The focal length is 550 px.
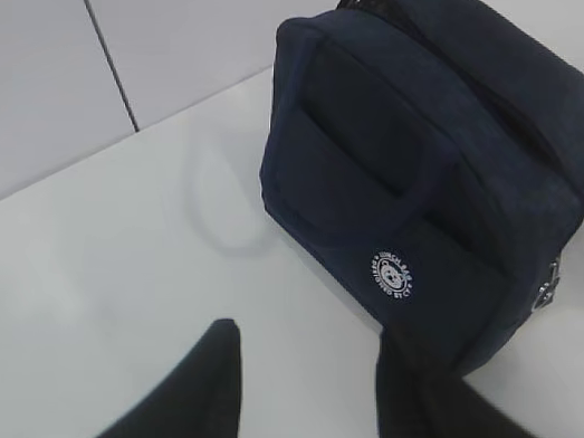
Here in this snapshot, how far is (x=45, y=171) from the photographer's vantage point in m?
0.545

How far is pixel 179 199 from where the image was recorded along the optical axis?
51.7 centimetres

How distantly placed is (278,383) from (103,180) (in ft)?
0.889

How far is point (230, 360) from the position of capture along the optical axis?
103 mm

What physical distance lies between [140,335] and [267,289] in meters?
0.105

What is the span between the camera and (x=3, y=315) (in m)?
0.452

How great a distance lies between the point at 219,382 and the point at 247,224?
40.1cm

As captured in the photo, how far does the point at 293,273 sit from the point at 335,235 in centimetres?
8.1

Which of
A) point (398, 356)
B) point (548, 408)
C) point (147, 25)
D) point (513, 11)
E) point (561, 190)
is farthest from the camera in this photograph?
point (513, 11)

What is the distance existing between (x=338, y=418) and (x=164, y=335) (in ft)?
0.485

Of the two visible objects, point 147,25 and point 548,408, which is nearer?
point 548,408

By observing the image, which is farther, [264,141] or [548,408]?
[264,141]

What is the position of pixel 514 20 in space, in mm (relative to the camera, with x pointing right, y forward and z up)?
(264, 651, 235)

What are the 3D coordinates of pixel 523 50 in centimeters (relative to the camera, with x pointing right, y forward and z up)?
(13.5, 32.2, 9.9)

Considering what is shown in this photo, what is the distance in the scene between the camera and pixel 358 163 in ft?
1.133

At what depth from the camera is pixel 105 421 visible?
39.4 cm

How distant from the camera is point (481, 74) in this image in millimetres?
311

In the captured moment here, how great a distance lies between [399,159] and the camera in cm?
32.3

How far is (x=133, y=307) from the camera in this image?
1.473 ft

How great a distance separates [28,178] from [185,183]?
0.153 m

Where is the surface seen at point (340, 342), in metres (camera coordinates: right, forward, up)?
(0.036, 0.417, -0.094)

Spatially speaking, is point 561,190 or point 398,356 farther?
point 561,190

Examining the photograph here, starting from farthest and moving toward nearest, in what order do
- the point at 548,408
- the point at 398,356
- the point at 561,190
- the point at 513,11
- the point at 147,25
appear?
the point at 513,11 > the point at 147,25 > the point at 548,408 > the point at 561,190 > the point at 398,356
